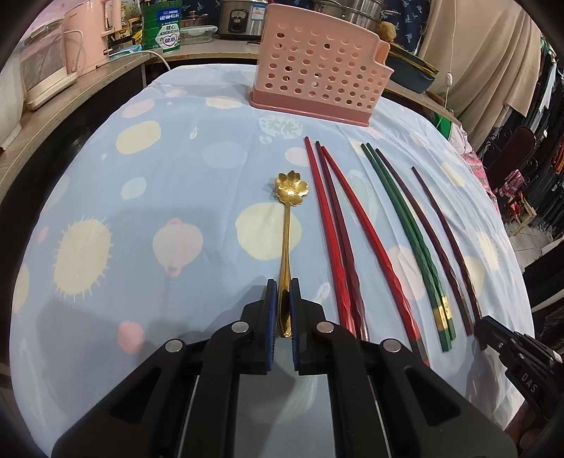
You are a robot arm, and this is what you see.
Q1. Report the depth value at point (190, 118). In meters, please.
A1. From the viewpoint of this photo, point (190, 118) is 0.207 metres away.

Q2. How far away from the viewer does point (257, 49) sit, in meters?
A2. From the look of it, point (257, 49) is 0.473 metres from the camera.

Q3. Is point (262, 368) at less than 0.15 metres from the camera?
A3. yes

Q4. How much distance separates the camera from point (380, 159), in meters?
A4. The distance from the camera to point (380, 159) comes out to 0.235 metres.

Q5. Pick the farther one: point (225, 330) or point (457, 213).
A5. Between point (225, 330) and point (457, 213), the greater distance from the camera belongs to point (457, 213).

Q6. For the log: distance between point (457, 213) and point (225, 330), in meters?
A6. The distance of point (457, 213) from point (225, 330) is about 0.286 metres.

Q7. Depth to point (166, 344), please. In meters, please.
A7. Point (166, 344) sits 0.063 metres from the camera.

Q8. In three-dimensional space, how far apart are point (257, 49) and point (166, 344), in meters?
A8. The 3D distance between point (257, 49) and point (166, 344) comes to 0.703 metres.

